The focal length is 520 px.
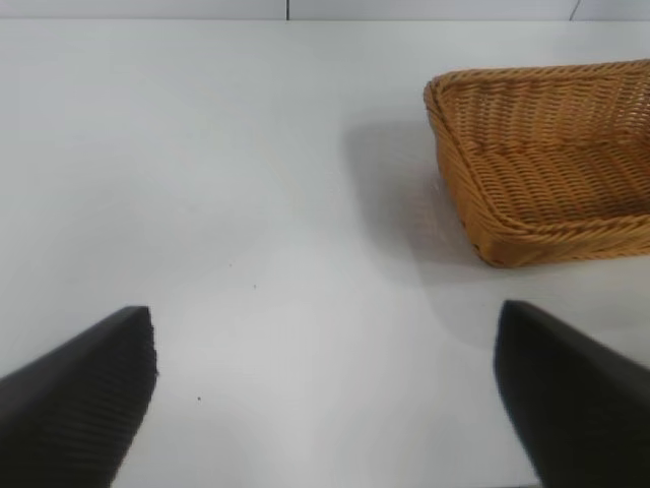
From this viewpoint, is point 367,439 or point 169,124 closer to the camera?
point 367,439

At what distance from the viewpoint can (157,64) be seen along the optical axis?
604 mm

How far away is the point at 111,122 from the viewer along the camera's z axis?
538mm

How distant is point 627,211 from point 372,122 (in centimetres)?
26.0

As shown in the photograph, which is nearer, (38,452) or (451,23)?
(38,452)

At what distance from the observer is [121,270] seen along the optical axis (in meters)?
0.43

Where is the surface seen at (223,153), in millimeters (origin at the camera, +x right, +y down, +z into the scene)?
(-107, -76, 521)

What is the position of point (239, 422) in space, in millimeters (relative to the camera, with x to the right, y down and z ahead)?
(-62, 129, 355)

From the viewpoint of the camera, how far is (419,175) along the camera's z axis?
0.52m

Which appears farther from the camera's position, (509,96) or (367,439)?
(509,96)

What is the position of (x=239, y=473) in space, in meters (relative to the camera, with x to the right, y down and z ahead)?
(-0.058, 0.154, 0.334)

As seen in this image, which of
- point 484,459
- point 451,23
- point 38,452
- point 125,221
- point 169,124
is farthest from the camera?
point 451,23

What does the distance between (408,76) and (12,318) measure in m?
0.47

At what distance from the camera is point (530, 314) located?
0.11m

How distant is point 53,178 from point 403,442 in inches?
15.03

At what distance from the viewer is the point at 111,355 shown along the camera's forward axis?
0.331 feet

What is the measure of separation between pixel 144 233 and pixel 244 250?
88 mm

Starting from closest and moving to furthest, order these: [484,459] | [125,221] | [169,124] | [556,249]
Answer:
[484,459] → [556,249] → [125,221] → [169,124]

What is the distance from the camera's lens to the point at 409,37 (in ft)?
2.22

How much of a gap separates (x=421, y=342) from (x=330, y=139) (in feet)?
0.78

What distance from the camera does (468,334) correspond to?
1.345ft

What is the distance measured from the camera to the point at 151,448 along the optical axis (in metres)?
0.34

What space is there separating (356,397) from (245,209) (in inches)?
7.78
